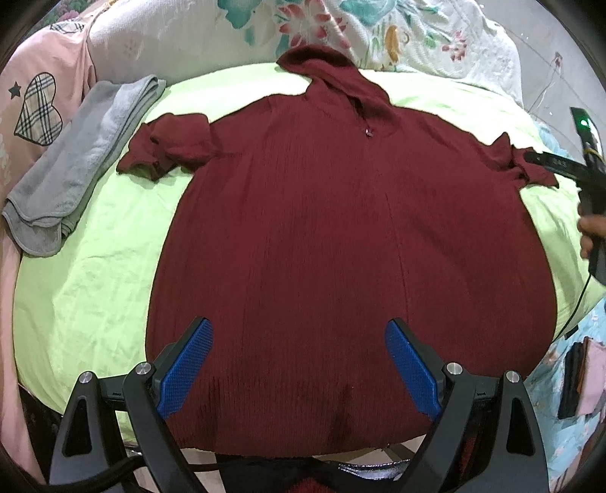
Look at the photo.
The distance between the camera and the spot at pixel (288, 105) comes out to 34.0 centimeters.
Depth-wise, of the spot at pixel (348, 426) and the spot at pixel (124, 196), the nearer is the spot at pixel (348, 426).
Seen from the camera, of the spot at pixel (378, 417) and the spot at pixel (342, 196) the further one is the spot at pixel (342, 196).
